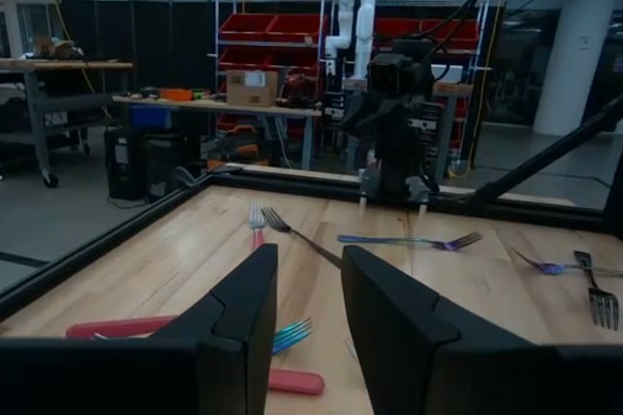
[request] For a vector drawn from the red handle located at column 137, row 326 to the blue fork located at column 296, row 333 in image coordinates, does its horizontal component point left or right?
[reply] right
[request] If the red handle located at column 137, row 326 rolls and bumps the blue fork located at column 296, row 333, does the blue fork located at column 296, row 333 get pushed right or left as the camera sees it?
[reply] right
